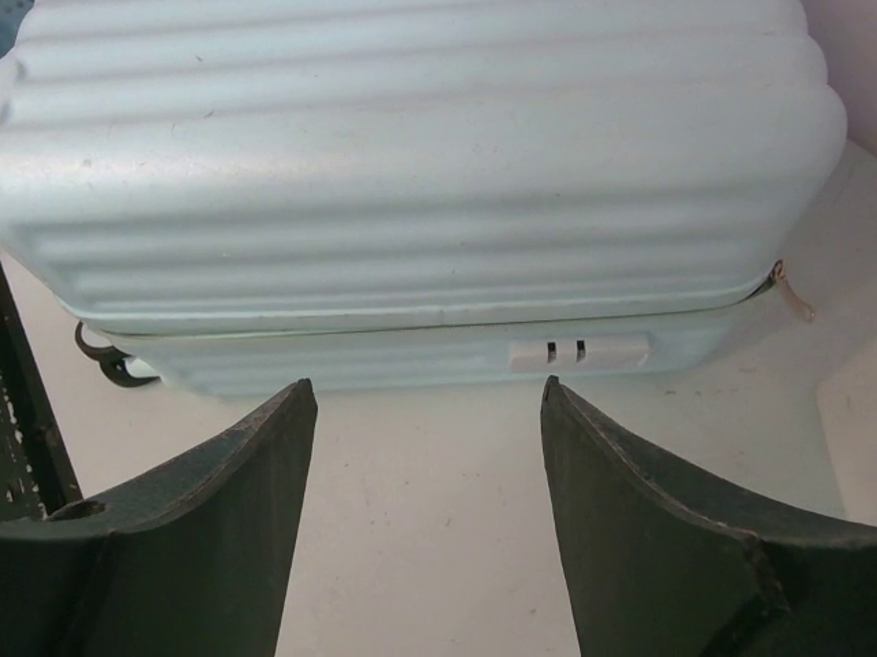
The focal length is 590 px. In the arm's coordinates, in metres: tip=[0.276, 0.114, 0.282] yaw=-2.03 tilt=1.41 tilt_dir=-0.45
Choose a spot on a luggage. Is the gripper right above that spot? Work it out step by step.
Luggage: at (395, 179)
Where the gripper would land: (455, 559)
Error right in the image ~ -0.017 m
Error up in the image ~ 0.115 m
Image right, in the arm's axes = (cos(yaw), sin(yaw)) = (cos(-2.03), sin(-2.03)) = (-0.443, -0.896)
Image up, in the arm's axes = (-sin(yaw), cos(yaw)) = (0.896, -0.443)
Move = error right * image right + error up * image up = -0.017 * (-0.443, -0.896) + 0.115 * (0.896, -0.443) = (0.111, -0.036) m
Target = tip + move = (0.276, 0.114) + (0.111, -0.036) = (0.387, 0.078) m
Length of the move = sqrt(0.111**2 + (-0.036)**2) = 0.117 m
Lined up (within 0.02 m)? 0.117 >= 0.02, so no
